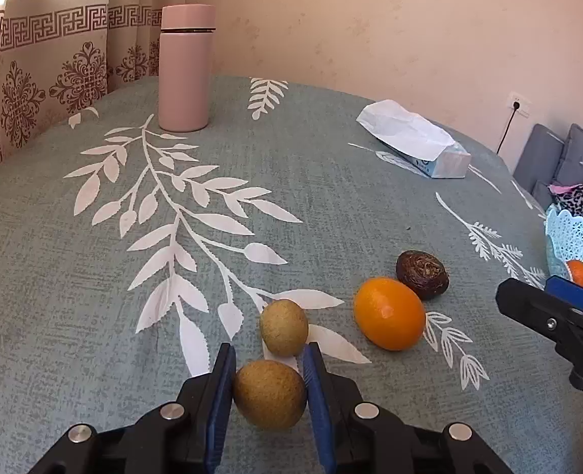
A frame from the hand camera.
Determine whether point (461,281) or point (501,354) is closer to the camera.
Point (501,354)

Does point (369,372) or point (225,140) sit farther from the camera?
Point (225,140)

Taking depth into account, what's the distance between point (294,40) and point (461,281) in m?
1.141 m

